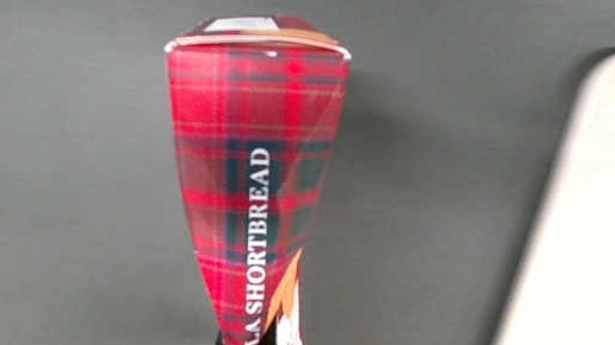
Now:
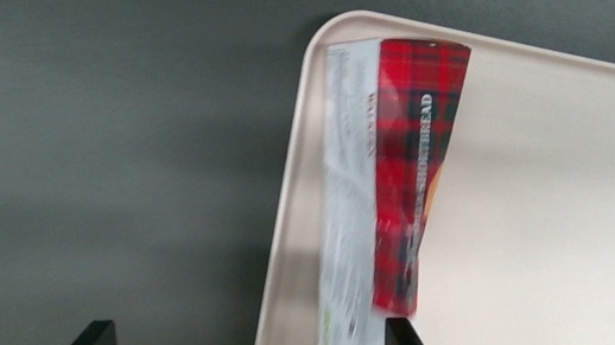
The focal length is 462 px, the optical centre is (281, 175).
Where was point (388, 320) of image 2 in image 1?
on the gripper
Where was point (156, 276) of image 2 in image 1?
[412, 276]
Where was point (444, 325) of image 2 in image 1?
out of view
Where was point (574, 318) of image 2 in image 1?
out of view
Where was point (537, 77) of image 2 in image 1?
out of view
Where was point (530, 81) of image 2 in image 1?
out of view
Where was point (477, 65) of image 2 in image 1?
out of view
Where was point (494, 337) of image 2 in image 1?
out of view
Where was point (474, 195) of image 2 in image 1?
out of view
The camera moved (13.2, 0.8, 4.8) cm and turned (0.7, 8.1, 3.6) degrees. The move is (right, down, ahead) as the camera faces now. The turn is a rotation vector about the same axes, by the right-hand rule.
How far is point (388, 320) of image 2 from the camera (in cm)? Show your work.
Same point in image 1: it moves with the camera, so can't triangulate
Estimated depth ≈ 14.2 cm
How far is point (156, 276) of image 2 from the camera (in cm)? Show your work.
Same point in image 1: (412, 276)
Lens distortion: small
Corrected for the turn = (412, 276) rotated by (-0.7, -8.1, -3.6) degrees = (350, 273)
Disparity in x = 350 - 156 = 194 px
Pixels from centre = 350 - 281 = 69 px
Depth = (focal length · move right - pixels from centre · move ahead) / disparity = (462 · 13.2 - 69 · 4.8) / 194 = (6098.4 - 331.2) / 194 = 5767.2 / 194 = 29.7 cm
